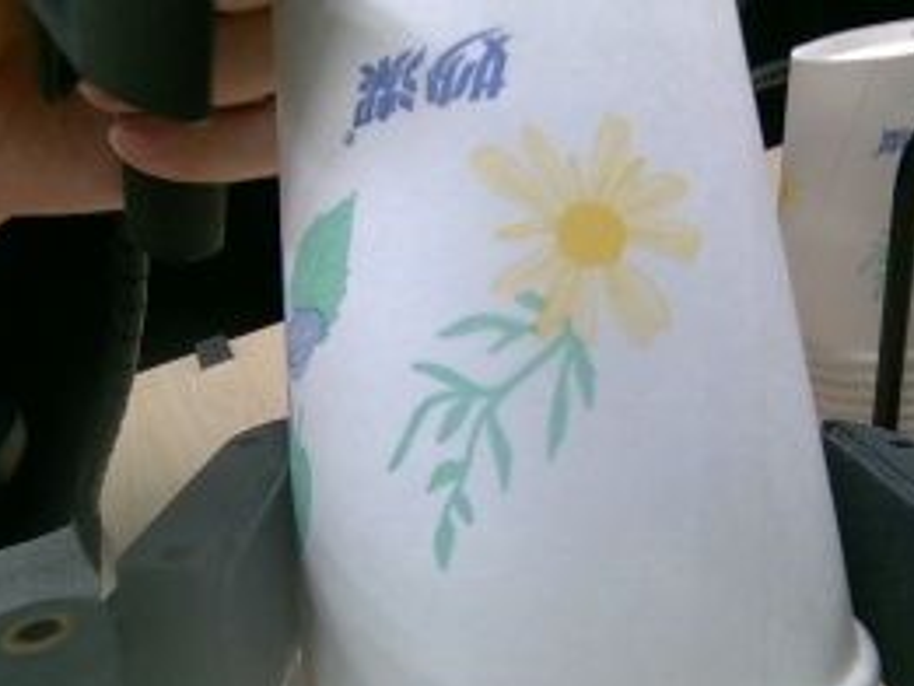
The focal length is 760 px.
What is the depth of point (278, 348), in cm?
46.5
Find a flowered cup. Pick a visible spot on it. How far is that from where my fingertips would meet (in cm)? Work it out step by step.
Where the fingertips would meet: pixel (559, 463), depth ≈ 11.2 cm
Flowered cup: pixel (586, 652), depth ≈ 5.4 cm
Ahead = object depth − fingertip depth = 5.4 − 11.2 = -5.8 cm
Right of the fingertips ≈ -0.3 cm
Down from the fingertips ≈ 1.0 cm
Distance = √(ahead² + right² + down²) = √((-5.8)² + (-0.3)² + 1.0²) = 5.9 cm
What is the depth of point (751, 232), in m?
0.062
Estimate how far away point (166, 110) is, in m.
0.069
